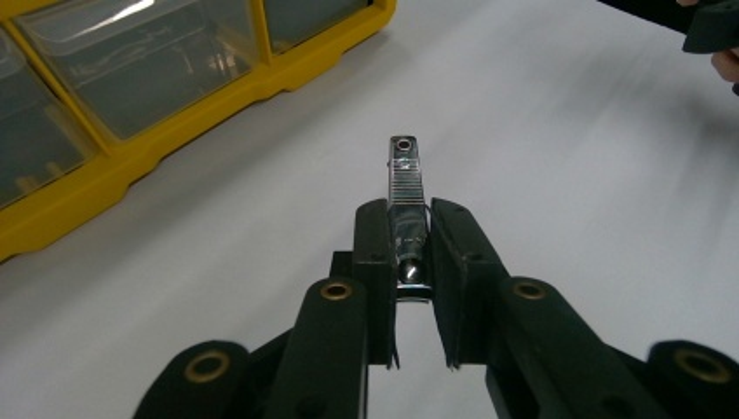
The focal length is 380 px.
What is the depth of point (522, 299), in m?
0.067
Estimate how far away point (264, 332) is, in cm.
19.8
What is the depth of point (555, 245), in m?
0.242
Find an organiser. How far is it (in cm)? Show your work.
Pixel: (142, 54)
Edge pixels: (54, 69), (248, 69)
Size in the image = 248 - 54 = 194 px
Physical size ≈ 11.2 cm
Depth = focal length × physical size / size in the image = 380 × 11.2 / 194 = 21.9 cm
